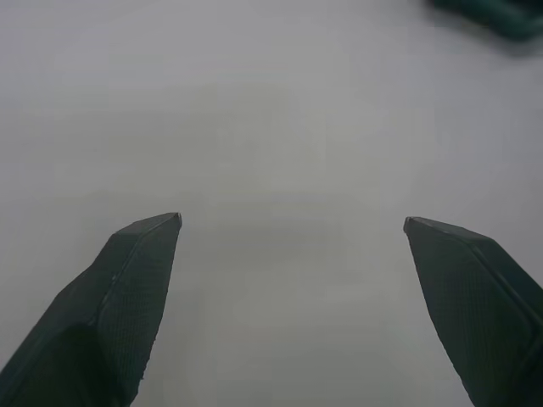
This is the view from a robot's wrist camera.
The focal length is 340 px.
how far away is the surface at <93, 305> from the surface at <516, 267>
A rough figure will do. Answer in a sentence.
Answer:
The distance of the surface at <516, 267> from the surface at <93, 305> is about 8 cm.
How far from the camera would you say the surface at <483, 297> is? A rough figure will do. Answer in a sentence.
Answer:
The distance between the lens and the surface at <483, 297> is 6 cm.
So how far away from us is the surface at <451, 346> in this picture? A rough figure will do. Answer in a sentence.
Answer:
Along the camera's viewing axis, the surface at <451, 346> is 7 cm out.
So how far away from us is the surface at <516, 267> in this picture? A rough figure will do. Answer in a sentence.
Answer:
The camera sees the surface at <516, 267> at a depth of 7 cm.
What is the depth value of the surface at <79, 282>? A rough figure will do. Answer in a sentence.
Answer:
In camera coordinates, the surface at <79, 282> has a depth of 6 cm.
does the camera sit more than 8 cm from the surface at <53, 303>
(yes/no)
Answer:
no
